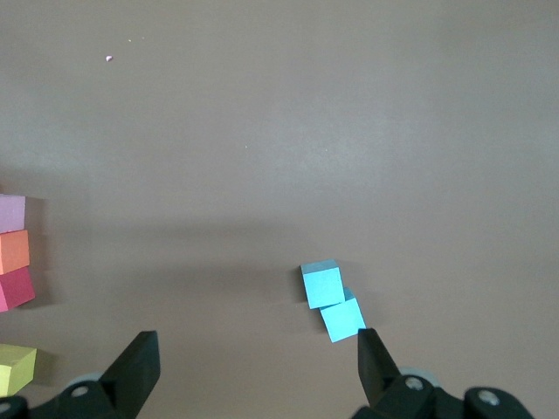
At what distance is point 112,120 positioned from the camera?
570mm

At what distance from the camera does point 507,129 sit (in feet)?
1.896

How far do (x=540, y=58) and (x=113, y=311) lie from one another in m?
0.858

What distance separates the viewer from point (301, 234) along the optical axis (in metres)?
0.590

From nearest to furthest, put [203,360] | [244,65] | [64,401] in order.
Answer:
[64,401] → [244,65] → [203,360]

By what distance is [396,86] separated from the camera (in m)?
0.571

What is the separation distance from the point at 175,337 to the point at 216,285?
0.122m

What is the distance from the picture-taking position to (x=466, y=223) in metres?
0.591

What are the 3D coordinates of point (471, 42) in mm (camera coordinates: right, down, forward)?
(320, -285, 565)

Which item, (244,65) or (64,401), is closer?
(64,401)

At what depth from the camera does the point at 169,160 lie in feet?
1.894

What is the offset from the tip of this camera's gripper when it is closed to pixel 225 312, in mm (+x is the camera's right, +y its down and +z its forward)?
(-88, 122, 437)

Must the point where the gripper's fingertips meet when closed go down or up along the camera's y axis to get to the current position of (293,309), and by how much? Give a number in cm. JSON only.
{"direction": "down", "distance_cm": 11.6}

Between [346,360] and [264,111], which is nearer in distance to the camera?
[264,111]

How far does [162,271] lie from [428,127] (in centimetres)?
52.5

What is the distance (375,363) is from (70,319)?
2.120 ft

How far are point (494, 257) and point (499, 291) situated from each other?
0.213 feet

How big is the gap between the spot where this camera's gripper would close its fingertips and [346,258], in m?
0.449

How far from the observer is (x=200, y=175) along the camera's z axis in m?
0.580

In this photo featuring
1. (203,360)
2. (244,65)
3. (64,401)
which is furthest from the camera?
(203,360)

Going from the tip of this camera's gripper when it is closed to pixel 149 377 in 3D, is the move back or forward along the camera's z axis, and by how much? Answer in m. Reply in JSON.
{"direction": "back", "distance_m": 0.025}

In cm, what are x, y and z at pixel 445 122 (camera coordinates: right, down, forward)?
(28.1, -15.2, 57.6)

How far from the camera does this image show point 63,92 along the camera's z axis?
1.856 ft

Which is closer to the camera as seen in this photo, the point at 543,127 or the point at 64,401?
the point at 64,401

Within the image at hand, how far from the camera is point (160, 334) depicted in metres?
0.604

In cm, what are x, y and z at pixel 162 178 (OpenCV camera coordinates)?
(-20.5, -5.6, 58.0)

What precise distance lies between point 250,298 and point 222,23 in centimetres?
47.2
